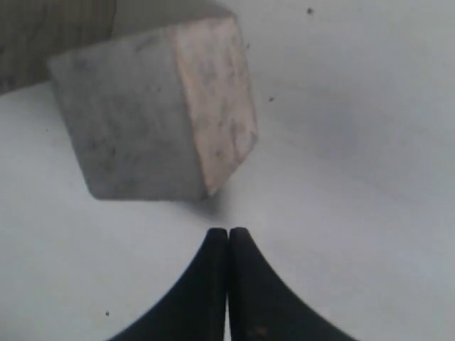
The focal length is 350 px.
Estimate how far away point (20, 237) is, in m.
0.206
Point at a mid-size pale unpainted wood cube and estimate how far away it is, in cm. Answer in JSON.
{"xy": [155, 102], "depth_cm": 8.0}
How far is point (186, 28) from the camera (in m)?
0.078
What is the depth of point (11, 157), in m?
0.176
